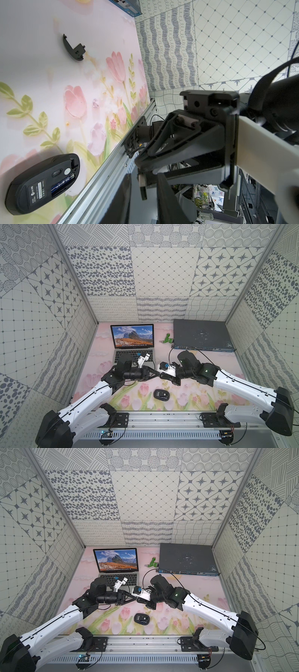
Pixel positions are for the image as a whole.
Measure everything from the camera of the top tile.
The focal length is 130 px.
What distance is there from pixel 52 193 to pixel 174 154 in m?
0.210

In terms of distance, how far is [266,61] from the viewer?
0.567m

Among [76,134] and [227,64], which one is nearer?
[76,134]

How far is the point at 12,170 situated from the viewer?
0.169 m

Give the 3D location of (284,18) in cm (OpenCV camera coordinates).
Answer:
(52.2, -34.0, 50.1)

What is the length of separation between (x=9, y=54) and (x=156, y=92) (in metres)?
0.661

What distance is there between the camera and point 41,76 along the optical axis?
20.7 cm

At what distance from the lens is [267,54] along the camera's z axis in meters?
0.557

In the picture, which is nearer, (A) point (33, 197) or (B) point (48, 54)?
(A) point (33, 197)

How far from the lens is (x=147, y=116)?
666 mm

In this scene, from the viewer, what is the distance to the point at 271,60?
1.842 feet

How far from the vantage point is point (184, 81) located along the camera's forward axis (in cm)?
70.6

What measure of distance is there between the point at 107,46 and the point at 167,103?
0.496 metres

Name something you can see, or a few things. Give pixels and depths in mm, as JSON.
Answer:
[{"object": "wireless mouse receiver", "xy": [143, 183], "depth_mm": 104}, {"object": "black mouse", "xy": [45, 183], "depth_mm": 181}]

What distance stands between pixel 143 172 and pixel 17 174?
19.9 cm

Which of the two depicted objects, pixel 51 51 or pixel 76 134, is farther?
pixel 76 134

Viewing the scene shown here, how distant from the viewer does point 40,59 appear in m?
0.206

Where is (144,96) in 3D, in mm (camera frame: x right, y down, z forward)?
(-28, -78, 645)
